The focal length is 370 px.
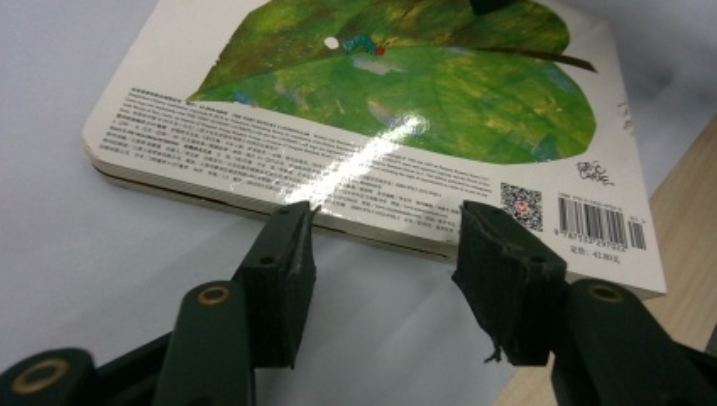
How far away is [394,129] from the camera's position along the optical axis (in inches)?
4.52

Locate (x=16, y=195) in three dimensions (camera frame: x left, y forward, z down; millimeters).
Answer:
(96, 102, -2)

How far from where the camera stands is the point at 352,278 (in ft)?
0.324

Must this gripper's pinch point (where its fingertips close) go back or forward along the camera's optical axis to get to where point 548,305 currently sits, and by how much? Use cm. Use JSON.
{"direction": "back", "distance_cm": 4.7}

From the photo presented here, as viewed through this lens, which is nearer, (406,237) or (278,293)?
(278,293)

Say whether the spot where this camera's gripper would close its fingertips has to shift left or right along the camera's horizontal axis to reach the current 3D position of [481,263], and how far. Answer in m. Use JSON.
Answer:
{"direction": "right", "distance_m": 0.018}

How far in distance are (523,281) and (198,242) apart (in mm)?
86

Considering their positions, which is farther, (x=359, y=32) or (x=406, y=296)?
(x=359, y=32)

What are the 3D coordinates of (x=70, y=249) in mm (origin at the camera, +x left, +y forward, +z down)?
(79, 99, 13)

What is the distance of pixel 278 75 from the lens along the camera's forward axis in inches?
4.35

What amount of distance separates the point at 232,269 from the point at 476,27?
146mm

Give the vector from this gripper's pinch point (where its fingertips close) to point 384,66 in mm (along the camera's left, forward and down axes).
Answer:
(0, 15, -55)

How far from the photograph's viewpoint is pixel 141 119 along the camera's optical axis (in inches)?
3.72

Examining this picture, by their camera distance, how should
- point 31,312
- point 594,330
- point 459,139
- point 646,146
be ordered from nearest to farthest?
point 594,330 < point 31,312 < point 459,139 < point 646,146

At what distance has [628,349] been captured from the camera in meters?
0.052

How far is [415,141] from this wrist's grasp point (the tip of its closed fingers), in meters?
0.028

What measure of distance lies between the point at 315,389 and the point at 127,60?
10.5cm

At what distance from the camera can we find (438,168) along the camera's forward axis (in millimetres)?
114

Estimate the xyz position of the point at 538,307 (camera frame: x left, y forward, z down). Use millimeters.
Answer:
(-33, 67, 19)

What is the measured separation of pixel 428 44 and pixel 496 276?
10.0cm

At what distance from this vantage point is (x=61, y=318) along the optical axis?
9.2 cm

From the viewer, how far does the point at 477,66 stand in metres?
0.143

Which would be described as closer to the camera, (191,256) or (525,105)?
(191,256)

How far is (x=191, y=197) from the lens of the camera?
0.095 m

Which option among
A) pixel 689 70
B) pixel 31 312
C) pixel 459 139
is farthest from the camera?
pixel 689 70

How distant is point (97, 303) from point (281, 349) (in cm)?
6.1

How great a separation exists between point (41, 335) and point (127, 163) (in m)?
0.048
